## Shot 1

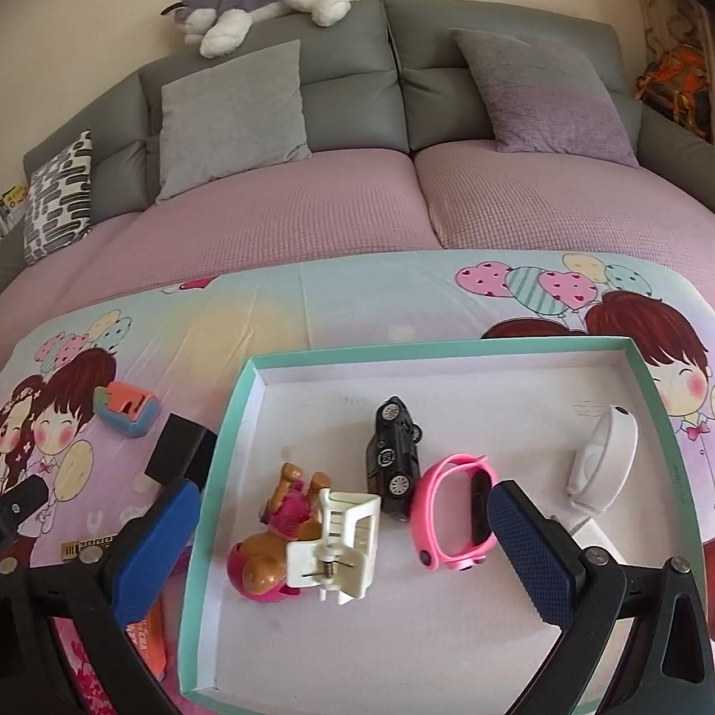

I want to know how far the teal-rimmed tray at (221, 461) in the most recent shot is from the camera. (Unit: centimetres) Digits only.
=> 20.5
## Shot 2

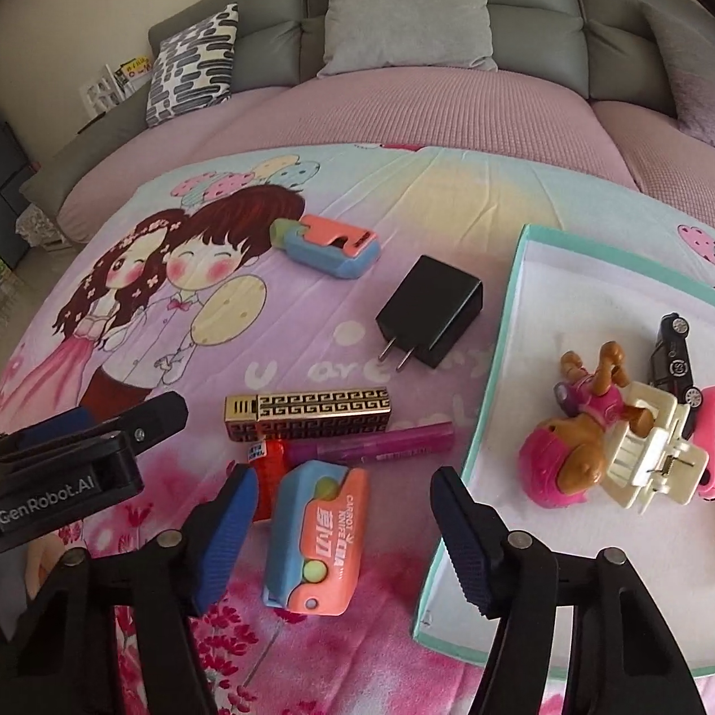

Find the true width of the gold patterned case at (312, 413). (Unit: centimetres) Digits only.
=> 2.3
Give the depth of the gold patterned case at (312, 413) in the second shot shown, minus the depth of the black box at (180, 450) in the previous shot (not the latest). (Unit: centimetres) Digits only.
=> -5.7
